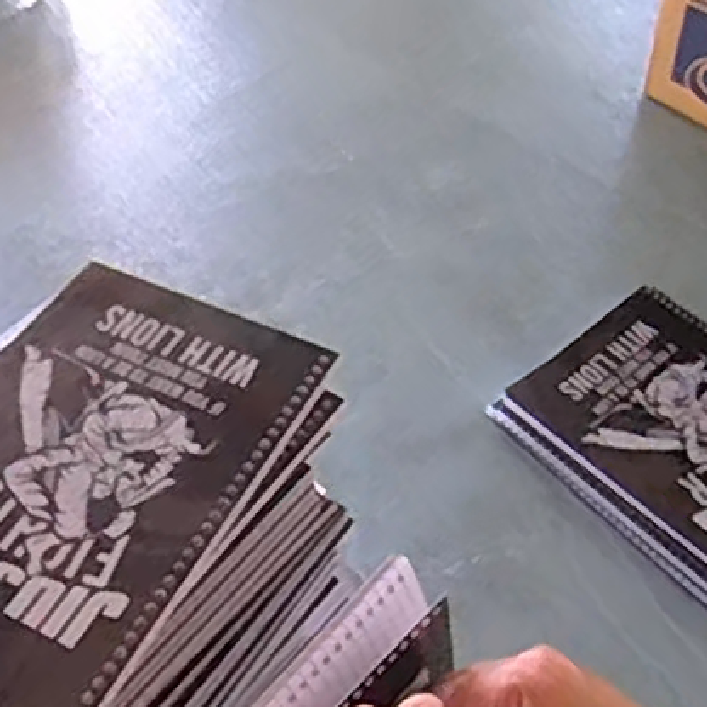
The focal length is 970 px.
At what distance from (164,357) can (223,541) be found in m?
0.098

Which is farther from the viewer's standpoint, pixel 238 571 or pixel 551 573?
pixel 551 573

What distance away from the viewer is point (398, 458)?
0.632 meters

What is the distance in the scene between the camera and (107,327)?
46.7cm

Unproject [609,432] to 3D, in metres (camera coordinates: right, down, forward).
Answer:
(0.164, 0.050, 0.611)

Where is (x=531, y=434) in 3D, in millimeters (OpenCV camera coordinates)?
(116, 52, 623)

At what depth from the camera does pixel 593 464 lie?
59.7 cm

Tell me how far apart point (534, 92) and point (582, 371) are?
366 mm

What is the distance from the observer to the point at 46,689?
0.358m

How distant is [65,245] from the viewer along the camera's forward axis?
78.6cm

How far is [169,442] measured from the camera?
42.3cm

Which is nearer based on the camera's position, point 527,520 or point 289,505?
point 289,505

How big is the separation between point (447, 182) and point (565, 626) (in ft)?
1.268

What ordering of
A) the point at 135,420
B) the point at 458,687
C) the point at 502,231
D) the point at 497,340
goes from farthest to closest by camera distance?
the point at 502,231
the point at 497,340
the point at 135,420
the point at 458,687

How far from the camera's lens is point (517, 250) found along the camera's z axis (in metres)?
0.744

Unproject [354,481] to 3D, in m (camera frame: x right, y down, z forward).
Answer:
(0.001, 0.082, 0.624)

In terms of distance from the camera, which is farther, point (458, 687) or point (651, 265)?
point (651, 265)

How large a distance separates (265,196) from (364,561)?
1.115ft

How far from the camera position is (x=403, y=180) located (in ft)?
2.621

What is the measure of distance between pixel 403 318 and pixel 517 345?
85 mm

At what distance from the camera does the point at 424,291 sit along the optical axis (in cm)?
72.0

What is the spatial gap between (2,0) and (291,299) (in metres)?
0.568

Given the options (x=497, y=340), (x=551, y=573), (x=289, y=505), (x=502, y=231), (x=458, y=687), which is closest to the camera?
(x=458, y=687)
